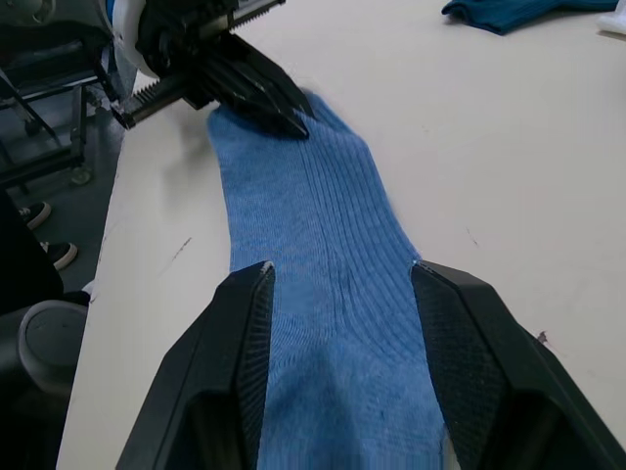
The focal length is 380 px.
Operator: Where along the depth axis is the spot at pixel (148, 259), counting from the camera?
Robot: Around 0.181 metres
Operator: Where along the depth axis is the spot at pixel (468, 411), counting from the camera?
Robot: Around 0.069 metres
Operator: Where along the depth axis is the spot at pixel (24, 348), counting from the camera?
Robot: Around 0.273 metres
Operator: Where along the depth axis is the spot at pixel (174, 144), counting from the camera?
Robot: Around 0.249 metres
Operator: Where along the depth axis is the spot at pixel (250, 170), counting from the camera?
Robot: Around 0.200 metres
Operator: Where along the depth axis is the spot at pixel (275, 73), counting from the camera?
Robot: Around 0.205 metres
